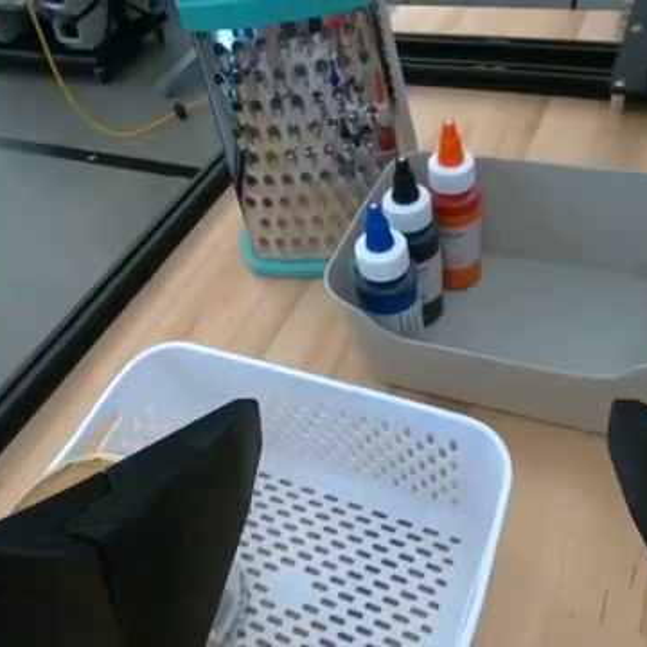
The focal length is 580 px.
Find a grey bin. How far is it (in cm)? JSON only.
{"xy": [595, 308], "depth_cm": 38.0}
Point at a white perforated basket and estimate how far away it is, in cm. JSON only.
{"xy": [344, 486], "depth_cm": 32.1}
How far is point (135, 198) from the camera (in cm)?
206.8
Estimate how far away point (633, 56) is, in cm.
53.3
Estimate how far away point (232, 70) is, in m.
0.338
